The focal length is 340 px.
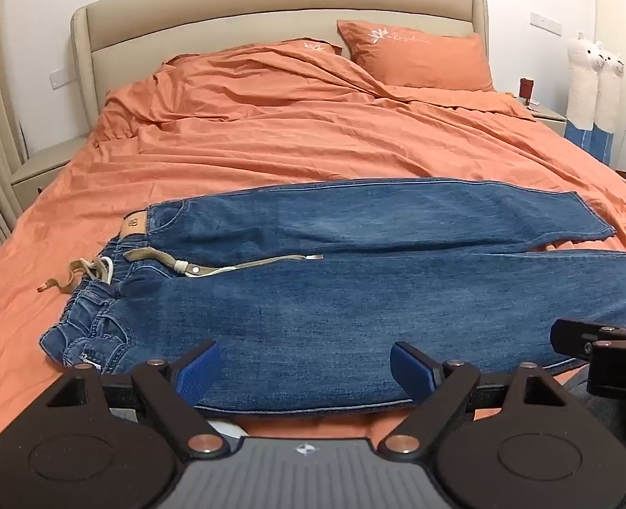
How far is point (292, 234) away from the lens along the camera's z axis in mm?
470

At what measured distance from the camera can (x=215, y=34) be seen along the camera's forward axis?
1093mm

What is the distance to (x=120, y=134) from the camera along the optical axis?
94.6 centimetres

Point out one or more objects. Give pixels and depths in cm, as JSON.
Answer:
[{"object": "orange duvet", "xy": [303, 137], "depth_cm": 77.4}, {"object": "orange pillow", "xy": [415, 56], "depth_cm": 110.1}, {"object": "beige headboard", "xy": [258, 15], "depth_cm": 110.0}]

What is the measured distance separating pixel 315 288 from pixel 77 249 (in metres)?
0.408

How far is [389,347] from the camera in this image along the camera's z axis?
0.330 m

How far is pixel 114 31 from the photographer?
987 millimetres

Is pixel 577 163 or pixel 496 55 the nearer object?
pixel 577 163

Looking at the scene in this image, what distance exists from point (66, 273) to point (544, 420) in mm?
565

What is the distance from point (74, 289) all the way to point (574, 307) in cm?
69.3

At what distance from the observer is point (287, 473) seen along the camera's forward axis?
0.168ft

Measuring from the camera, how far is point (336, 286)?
381 millimetres

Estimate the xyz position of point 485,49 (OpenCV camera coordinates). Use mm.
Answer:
(860, -1028, 1283)

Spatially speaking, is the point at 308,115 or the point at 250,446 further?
the point at 308,115

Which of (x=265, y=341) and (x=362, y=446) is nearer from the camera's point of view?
(x=362, y=446)

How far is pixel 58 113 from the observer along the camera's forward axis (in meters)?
1.184

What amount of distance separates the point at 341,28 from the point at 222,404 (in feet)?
4.576

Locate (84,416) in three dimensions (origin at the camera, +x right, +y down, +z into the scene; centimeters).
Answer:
(-5.3, 3.7, 5.8)
